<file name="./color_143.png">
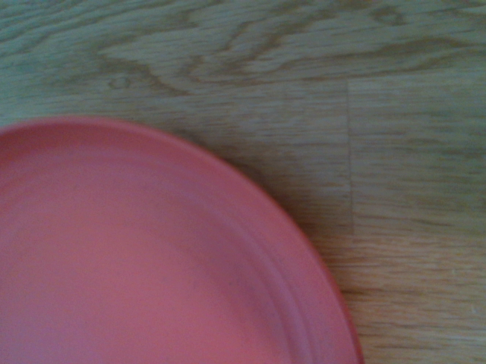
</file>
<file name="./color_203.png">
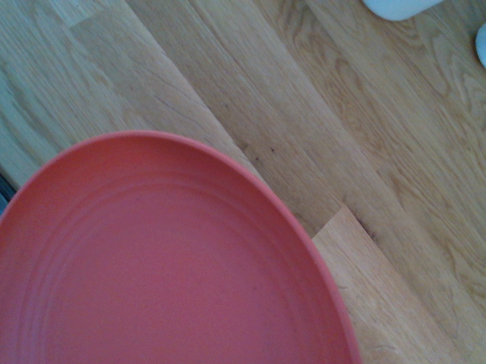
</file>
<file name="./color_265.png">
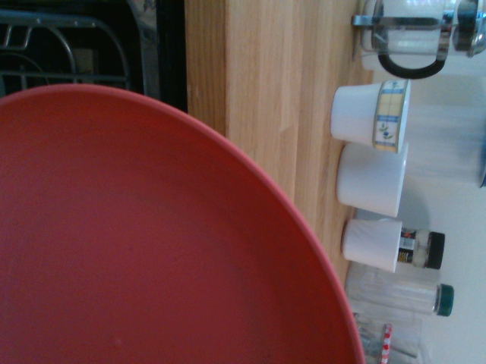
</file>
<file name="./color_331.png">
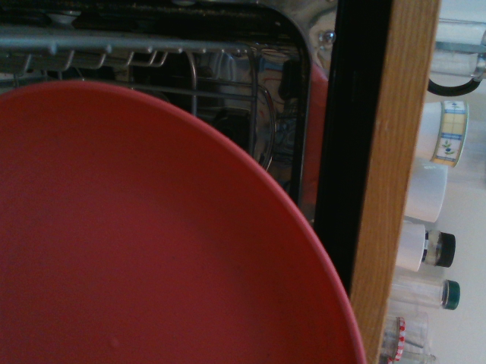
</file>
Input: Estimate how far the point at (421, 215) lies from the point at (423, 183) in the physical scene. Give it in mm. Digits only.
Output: 55
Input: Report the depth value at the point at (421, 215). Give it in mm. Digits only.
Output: 655
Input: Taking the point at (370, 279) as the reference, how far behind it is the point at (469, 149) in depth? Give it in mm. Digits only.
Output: 479
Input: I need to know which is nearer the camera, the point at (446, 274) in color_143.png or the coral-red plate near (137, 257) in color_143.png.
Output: point at (446, 274) in color_143.png
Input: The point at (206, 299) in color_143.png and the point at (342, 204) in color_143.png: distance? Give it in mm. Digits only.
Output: 59
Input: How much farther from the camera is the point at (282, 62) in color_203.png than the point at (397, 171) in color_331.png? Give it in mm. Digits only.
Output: 124
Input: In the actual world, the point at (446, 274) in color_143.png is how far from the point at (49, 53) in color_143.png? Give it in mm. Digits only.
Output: 170
